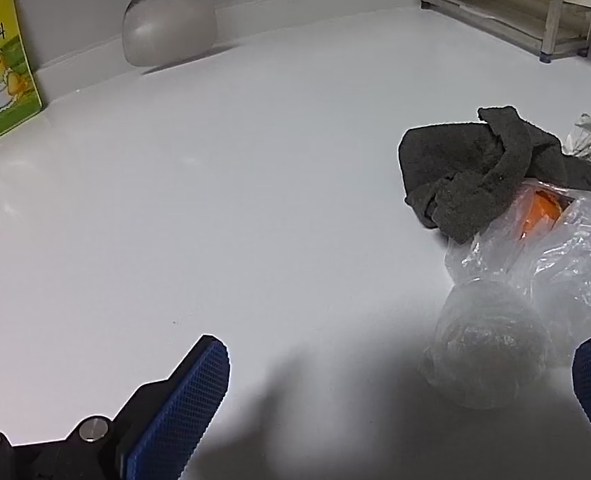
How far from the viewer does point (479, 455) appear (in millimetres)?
129

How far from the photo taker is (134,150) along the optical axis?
30.4cm

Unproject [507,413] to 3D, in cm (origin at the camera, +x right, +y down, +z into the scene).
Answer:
(7.5, 6.7, 13.7)

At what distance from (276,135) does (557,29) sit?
29.7 centimetres

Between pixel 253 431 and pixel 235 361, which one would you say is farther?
pixel 235 361

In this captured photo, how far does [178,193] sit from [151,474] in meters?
0.203

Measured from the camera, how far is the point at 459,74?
339mm

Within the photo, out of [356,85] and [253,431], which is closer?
[253,431]

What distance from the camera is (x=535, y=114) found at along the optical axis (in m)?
0.284

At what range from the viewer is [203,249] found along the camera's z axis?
0.221 metres

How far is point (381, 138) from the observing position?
0.901 ft

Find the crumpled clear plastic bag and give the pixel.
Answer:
(534, 290)

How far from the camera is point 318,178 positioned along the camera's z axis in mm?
251

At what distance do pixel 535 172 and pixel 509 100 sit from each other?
0.162 metres

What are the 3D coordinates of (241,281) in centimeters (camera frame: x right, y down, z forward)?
(-2.6, 1.9, 20.3)

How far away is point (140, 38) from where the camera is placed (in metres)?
0.366

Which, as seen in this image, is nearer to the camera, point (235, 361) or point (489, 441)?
point (489, 441)

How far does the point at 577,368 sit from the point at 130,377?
16.9 cm
